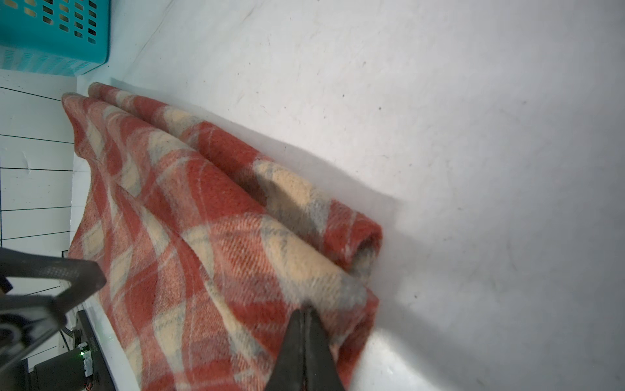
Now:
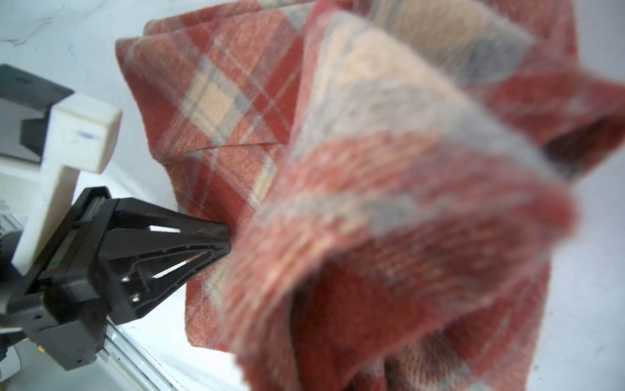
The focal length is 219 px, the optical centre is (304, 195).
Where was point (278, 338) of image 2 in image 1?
moved
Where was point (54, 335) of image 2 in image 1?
out of view
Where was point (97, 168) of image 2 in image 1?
moved
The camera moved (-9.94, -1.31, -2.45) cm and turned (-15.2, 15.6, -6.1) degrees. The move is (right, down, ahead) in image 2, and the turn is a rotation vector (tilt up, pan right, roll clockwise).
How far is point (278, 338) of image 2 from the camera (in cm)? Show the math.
Match in image 1: it moved, so can't triangulate
Depth ≈ 5.9 cm
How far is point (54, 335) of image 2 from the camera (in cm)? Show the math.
Match in image 1: out of view, so can't triangulate
Depth ≈ 11.9 cm
